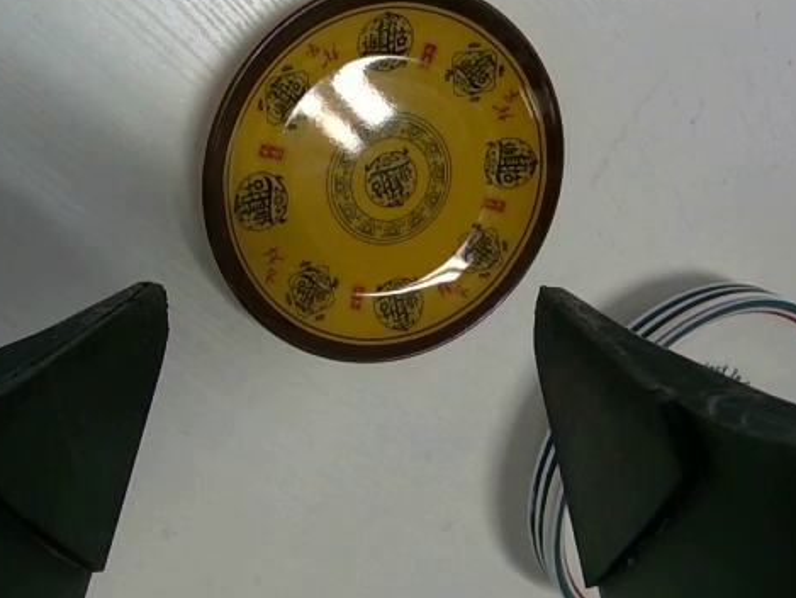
If this photo were rotated 180 degrees, would the white plate at <757, 321> end up left of centre?
(a) yes
(b) no
a

After turning this image 90 degrees to the left, is the white plate at <757, 321> in the bottom or top half?
(a) bottom
(b) top
b

